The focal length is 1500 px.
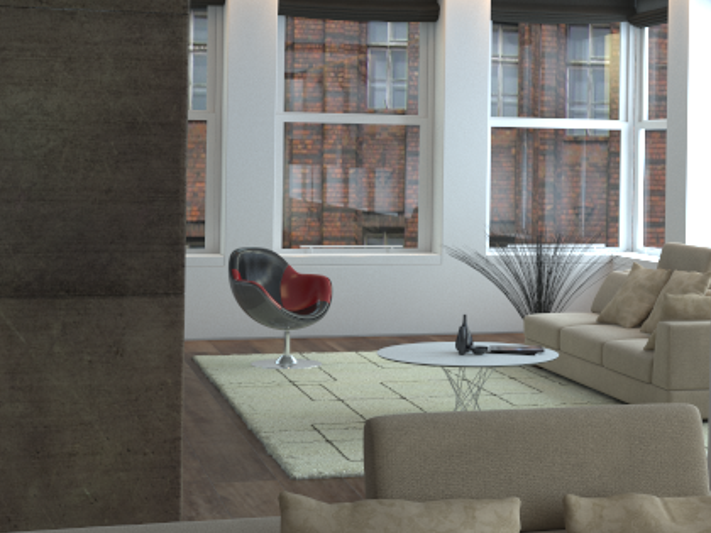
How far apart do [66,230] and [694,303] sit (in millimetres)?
4269

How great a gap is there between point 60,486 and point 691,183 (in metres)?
7.21

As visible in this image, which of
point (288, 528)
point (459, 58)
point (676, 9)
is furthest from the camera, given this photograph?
point (459, 58)

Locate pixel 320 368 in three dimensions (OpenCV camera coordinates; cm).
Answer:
(-23, 70, 1064)

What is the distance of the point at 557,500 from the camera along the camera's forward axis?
3.32 m

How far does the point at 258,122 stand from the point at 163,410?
7010mm

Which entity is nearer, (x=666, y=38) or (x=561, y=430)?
(x=561, y=430)

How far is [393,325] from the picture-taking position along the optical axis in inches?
499

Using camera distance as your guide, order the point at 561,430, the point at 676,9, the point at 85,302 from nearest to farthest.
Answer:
the point at 561,430 → the point at 85,302 → the point at 676,9

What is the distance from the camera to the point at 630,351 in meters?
8.92

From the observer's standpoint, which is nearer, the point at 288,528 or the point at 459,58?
the point at 288,528

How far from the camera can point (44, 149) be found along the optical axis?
535 centimetres

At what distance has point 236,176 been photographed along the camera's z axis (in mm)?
12308

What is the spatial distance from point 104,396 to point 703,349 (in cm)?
409

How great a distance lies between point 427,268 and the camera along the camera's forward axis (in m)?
12.7

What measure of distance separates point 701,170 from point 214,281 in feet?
13.2

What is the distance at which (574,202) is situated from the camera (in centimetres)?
1328

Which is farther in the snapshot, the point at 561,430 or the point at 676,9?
the point at 676,9

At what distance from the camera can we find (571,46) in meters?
13.2

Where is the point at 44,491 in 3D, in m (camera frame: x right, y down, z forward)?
(-1.07, 0.78, 5.44)

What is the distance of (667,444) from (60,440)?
2685 mm

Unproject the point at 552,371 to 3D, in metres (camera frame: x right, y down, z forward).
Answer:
(1.35, 0.72, 10.28)

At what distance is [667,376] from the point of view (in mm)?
8382
